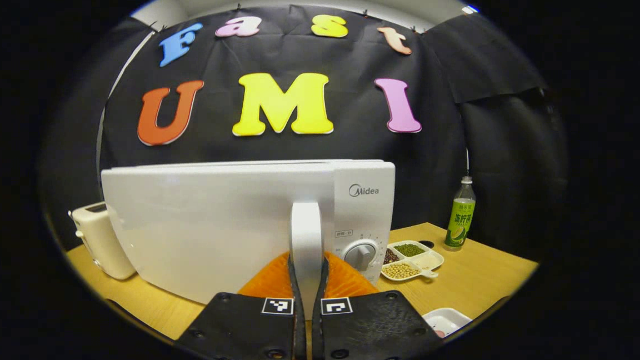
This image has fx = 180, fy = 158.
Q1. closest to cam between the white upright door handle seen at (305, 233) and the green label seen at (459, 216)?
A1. The white upright door handle

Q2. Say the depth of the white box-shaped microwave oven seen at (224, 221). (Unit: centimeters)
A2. 13.3 cm

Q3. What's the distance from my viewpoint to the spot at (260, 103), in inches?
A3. 20.5 in

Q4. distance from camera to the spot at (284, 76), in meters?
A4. 0.535 m

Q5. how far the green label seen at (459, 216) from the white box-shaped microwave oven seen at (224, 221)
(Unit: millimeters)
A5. 432 mm

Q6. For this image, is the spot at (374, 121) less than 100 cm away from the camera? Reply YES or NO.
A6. YES

